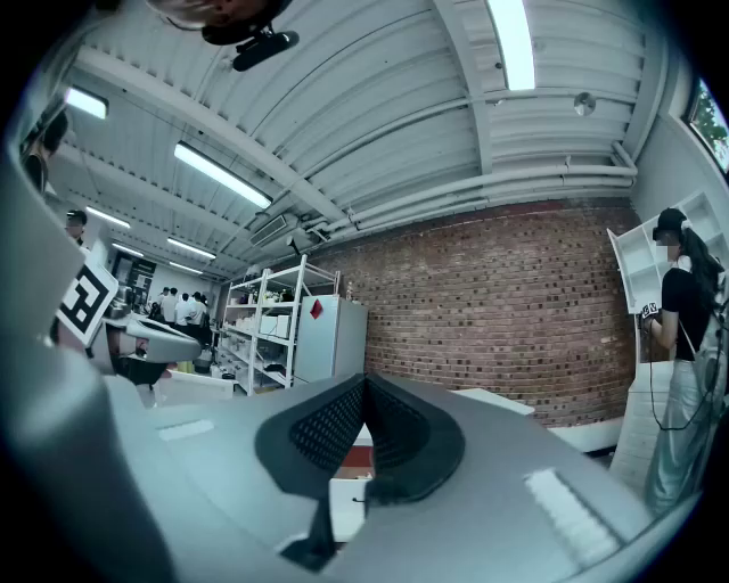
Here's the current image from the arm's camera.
> Depth reading at the spot at (x=523, y=230)?
(1) 0.80 meters (2) 1.23 meters
2
> What's the depth of the spot at (x=478, y=363) in this frame?
(1) 2.64 meters (2) 3.89 meters (3) 1.22 meters (4) 1.80 meters
3
> distance camera the spot at (x=351, y=186)
(1) 1.86 meters (2) 3.65 meters (3) 2.60 meters
1
> So how far away from us is the spot at (x=440, y=376) in this picture?
(1) 0.85 meters (2) 1.36 meters
2
